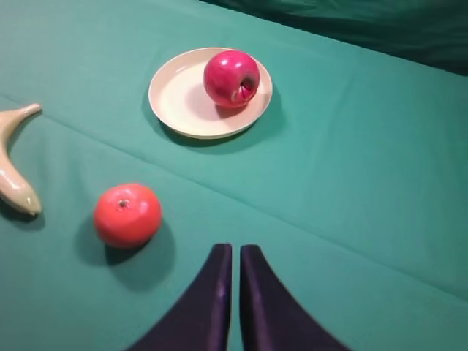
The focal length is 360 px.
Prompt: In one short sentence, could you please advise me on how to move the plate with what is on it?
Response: Please keep the plate level and move it slowly so that the red fruit doesn't roll off.

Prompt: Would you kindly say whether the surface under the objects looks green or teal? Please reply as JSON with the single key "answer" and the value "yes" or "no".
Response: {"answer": "yes"}

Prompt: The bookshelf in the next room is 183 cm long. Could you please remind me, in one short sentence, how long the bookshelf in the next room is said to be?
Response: The bookshelf is said to be 183 cm long.

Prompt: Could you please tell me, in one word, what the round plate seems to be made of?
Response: Ceramic

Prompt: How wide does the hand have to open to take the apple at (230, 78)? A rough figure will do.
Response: 8 cm

